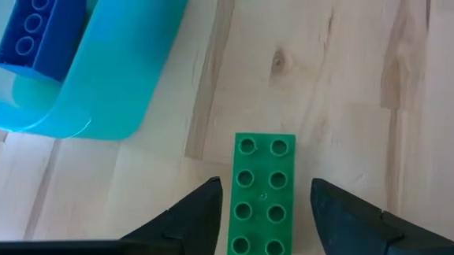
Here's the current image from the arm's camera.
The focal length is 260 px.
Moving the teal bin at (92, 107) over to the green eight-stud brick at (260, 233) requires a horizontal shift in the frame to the right.
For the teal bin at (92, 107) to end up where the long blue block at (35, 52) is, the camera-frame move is 6 cm to the left, 4 cm up and 4 cm forward.
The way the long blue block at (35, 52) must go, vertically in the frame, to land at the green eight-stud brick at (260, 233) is down.
